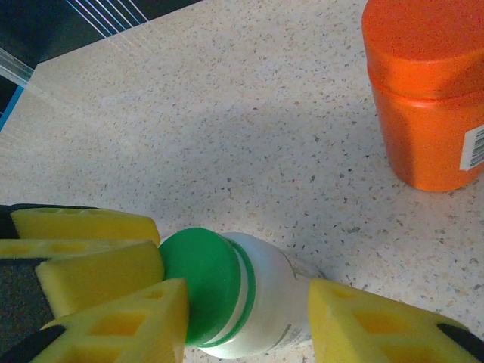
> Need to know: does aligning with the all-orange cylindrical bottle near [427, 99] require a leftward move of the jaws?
Nope.
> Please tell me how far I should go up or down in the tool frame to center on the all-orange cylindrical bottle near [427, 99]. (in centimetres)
Up by 5.4 centimetres.
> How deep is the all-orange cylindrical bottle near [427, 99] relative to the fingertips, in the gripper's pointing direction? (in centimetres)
3.6 centimetres.
